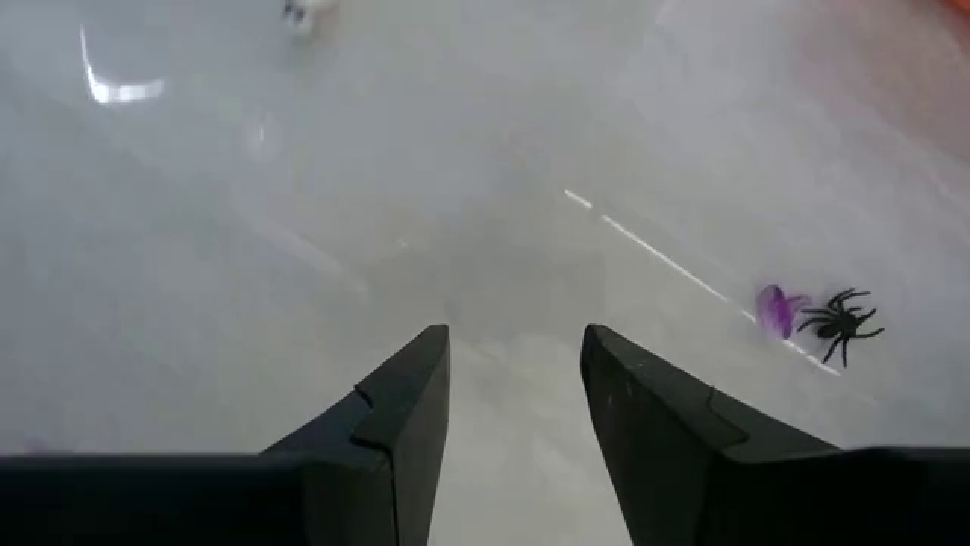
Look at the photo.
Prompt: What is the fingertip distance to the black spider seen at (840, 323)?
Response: Roughly 182 mm

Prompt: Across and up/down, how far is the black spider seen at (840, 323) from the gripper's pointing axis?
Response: Right: 147 mm; down: 42 mm

